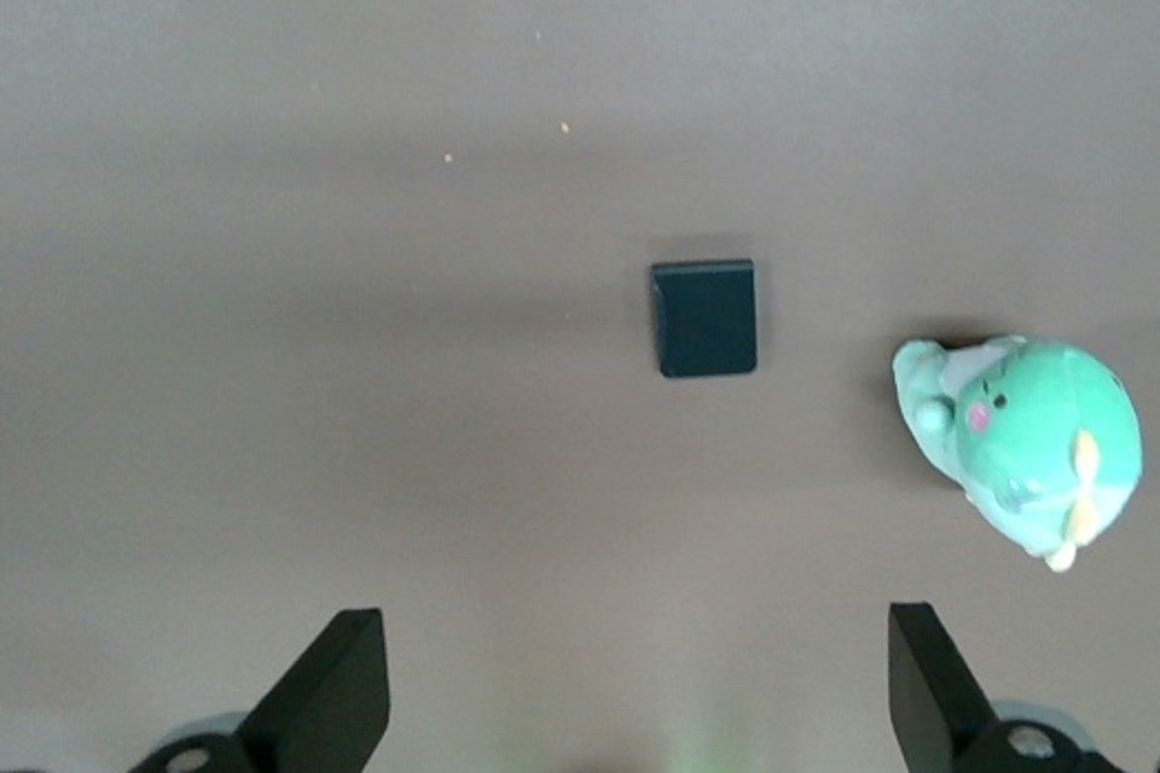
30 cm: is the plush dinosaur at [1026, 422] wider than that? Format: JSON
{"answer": false}
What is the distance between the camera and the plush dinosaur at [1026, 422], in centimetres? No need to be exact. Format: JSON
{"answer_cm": 47}
